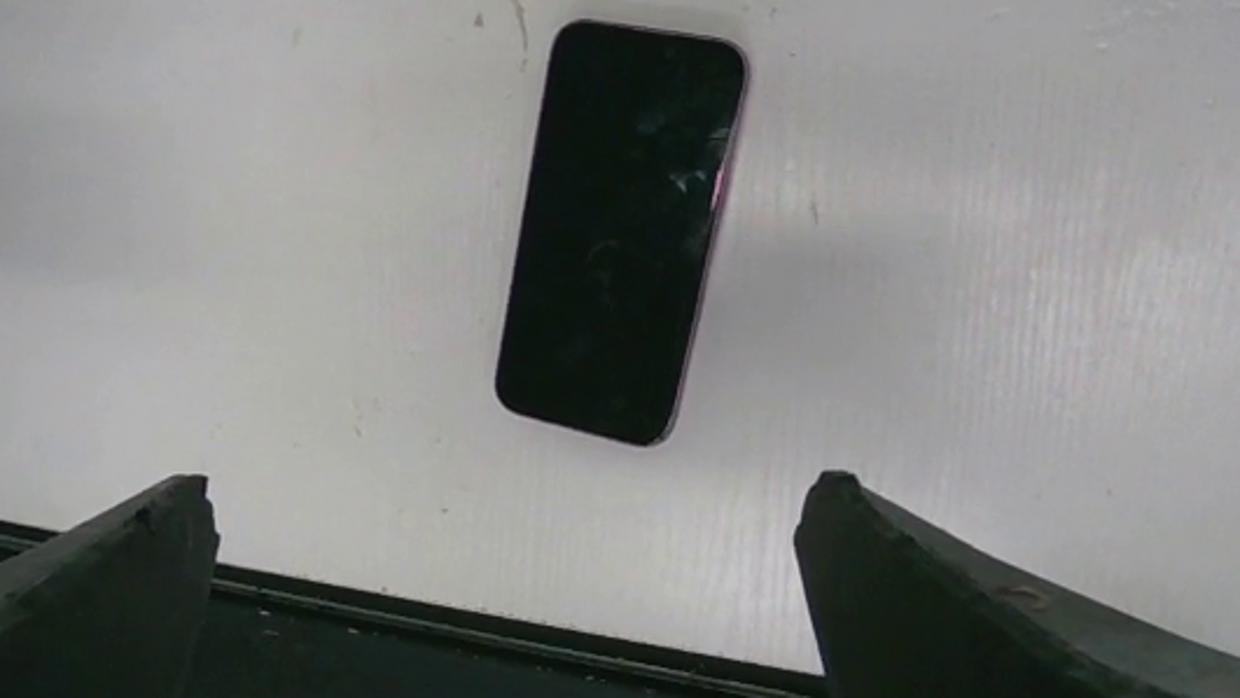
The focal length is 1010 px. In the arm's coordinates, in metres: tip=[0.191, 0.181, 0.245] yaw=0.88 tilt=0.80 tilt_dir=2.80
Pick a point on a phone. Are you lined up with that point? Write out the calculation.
Phone: pixel (643, 89)
Going straight down, the gripper lands at: (729, 334)
Offset right in the picture ≈ -0.029 m
Offset up in the picture ≈ 0.086 m
Picture right, in the arm's axes = (cos(yaw), sin(yaw)) = (cos(0.88), sin(0.88)) = (0.637, 0.771)
Picture up, in the arm's axes = (-sin(yaw), cos(yaw)) = (-0.771, 0.637)
Move = offset right × picture right + offset up × picture up = -0.029 × (0.637, 0.771) + 0.086 × (-0.771, 0.637) = (-0.085, 0.032) m
Target = tip + move = (0.191, 0.181) + (-0.085, 0.032) = (0.106, 0.213) m
Length of the move = √((-0.085)² + 0.032²) = 0.091 m
Lined up (within 0.02 m)? 0.091 ≥ 0.02, so no
